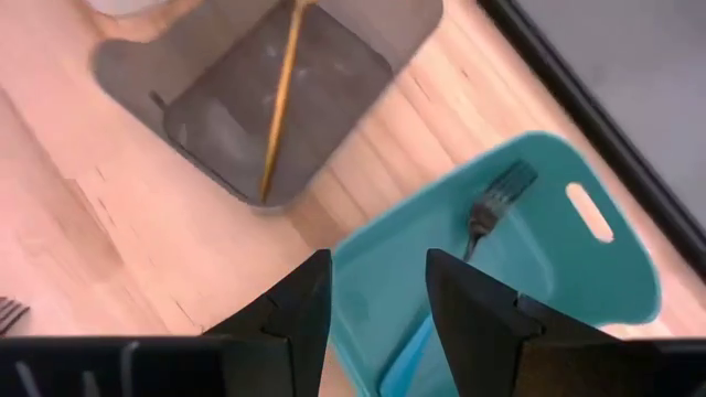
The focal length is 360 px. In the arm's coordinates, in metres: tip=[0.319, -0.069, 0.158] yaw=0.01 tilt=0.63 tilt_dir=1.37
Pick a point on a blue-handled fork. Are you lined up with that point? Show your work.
Blue-handled fork: at (484, 215)
Going straight down, the gripper lands at: (329, 280)
Gap right in the picture: about 0.118 m
Gap up in the picture: about 0.050 m
Picture right, in the arm's axes = (cos(yaw), sin(yaw)) = (cos(0.01), sin(0.01)) = (1.000, 0.010)
Picture up, in the arm's axes = (-sin(yaw), cos(yaw)) = (-0.010, 1.000)
Move = gap right * picture right + gap up * picture up = 0.118 * (1.000, 0.010) + 0.050 * (-0.010, 1.000) = (0.117, 0.051) m
New position = tip + move = (0.319, -0.069) + (0.117, 0.051) = (0.436, -0.018) m
Distance to move = sqrt(0.117^2 + 0.051^2) = 0.128 m
Lined up (within 0.02 m)? 0.128 >= 0.02, so no
